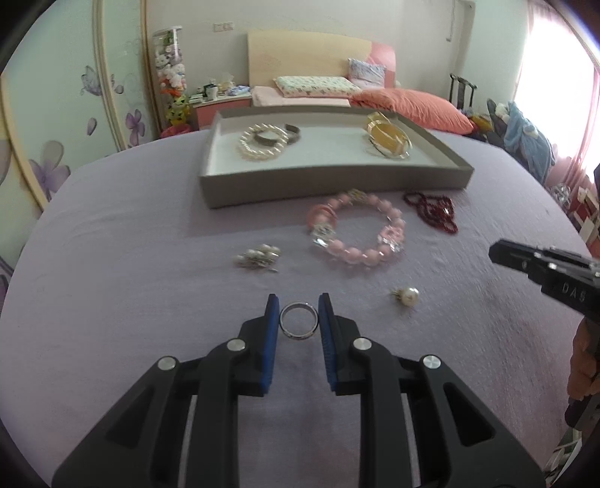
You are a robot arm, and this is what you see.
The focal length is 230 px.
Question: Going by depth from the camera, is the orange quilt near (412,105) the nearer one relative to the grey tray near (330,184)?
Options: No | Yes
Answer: No

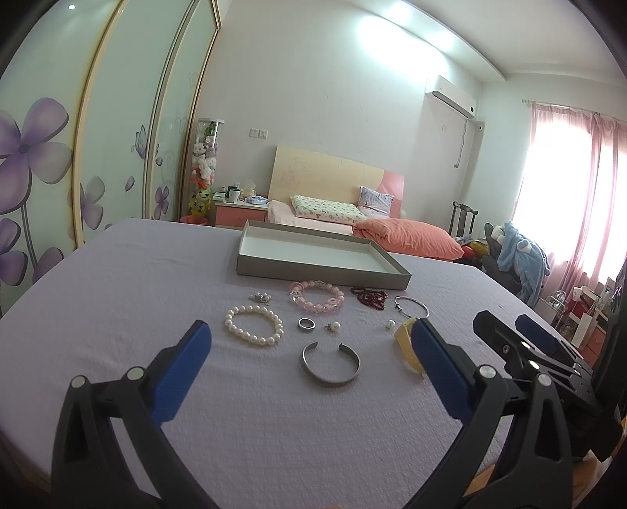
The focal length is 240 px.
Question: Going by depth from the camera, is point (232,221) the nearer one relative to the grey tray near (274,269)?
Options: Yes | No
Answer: No

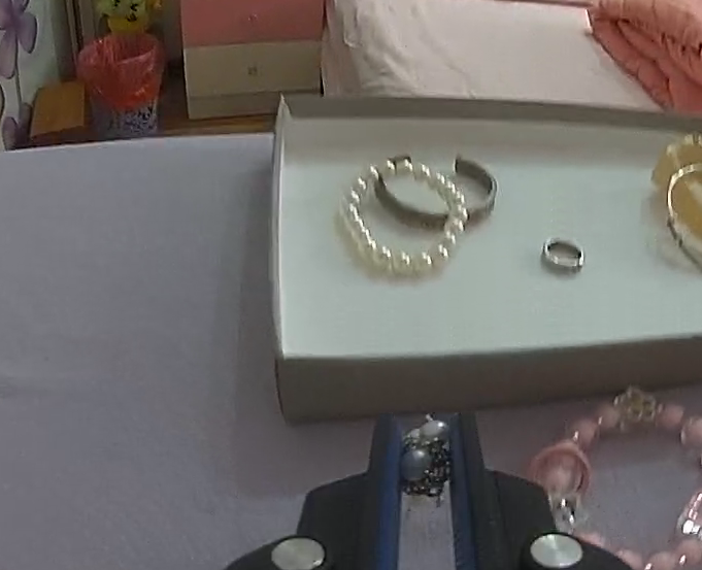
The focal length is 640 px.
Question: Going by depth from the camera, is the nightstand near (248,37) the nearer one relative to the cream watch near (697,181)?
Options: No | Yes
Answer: No

